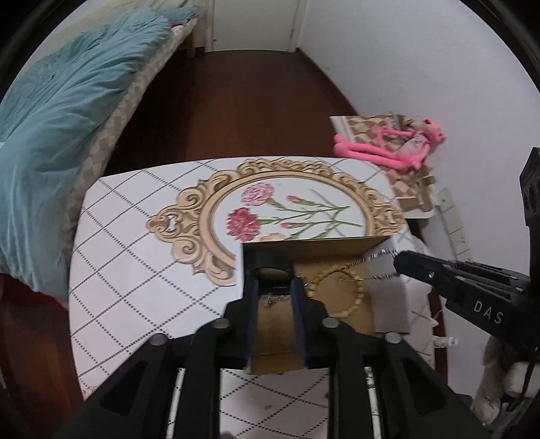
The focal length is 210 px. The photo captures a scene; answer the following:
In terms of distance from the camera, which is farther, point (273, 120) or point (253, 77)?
point (253, 77)

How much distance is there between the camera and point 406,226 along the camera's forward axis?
0.310 meters

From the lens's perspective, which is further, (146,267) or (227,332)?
(146,267)

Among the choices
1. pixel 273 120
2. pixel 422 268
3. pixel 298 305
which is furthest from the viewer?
pixel 273 120

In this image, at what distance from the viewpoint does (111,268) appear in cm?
21.8

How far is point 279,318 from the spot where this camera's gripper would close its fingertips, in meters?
0.121

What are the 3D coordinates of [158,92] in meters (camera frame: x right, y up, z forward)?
(-0.801, 0.965, 1.063)

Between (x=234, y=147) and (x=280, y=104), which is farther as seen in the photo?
(x=280, y=104)

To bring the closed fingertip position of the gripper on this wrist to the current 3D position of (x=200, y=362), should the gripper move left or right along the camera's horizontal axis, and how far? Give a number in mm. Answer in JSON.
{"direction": "left", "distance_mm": 23}

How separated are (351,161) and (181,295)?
0.352 m

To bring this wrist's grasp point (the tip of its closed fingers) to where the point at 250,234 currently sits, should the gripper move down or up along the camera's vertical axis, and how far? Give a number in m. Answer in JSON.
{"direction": "up", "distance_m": 0.028}

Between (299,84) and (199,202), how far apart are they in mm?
1475

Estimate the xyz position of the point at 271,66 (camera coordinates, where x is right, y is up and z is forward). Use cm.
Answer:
(0.2, 138.7, 136.8)

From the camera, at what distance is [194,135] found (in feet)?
2.994

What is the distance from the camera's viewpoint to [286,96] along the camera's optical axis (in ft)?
3.797

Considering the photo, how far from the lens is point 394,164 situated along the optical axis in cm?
67.8

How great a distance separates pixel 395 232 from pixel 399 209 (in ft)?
0.170

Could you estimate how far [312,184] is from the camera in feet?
1.031

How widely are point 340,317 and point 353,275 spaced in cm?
5.9

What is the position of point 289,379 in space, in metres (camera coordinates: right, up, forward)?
(0.021, -0.179, 0.200)

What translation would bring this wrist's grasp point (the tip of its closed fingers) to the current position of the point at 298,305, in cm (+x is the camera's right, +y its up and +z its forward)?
(1.3, -0.2, -3.5)

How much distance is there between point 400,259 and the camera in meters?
0.143

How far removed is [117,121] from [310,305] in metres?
0.577

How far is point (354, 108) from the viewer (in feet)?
3.572

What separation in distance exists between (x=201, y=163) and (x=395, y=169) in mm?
725

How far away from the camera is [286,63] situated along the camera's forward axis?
143.7 cm

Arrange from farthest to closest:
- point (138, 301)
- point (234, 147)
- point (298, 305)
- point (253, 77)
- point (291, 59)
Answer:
point (291, 59)
point (253, 77)
point (234, 147)
point (138, 301)
point (298, 305)
